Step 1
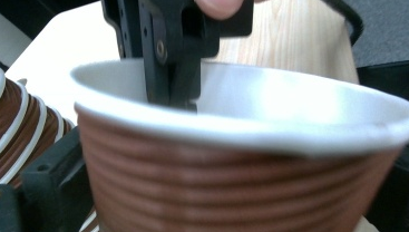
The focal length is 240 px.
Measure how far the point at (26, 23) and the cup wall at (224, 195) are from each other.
I get 161.6 cm.

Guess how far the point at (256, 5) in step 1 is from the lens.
Roughly 31.7 cm from the viewpoint.

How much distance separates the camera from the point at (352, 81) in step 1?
Maybe 21.1 cm.

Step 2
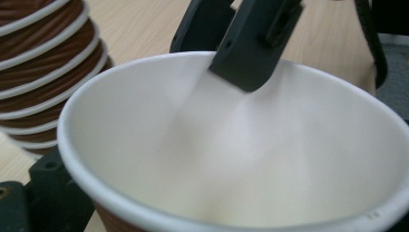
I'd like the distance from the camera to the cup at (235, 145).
10.8 cm.

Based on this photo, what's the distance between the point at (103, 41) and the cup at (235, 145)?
About 11.7 cm apart.

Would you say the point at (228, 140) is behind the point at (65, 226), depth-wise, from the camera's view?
Yes

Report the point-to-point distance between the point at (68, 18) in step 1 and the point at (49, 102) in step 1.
Around 28.7 cm.

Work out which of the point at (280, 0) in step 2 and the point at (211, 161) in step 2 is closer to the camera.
The closer one is the point at (280, 0) in step 2.

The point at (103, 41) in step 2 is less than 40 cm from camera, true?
Yes

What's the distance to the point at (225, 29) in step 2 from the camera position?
Maybe 13.1 cm.

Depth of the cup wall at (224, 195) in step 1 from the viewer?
That's 4.3 cm.

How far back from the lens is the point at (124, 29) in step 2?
Depth: 40.0 cm.

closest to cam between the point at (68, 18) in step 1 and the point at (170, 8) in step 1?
The point at (170, 8) in step 1.

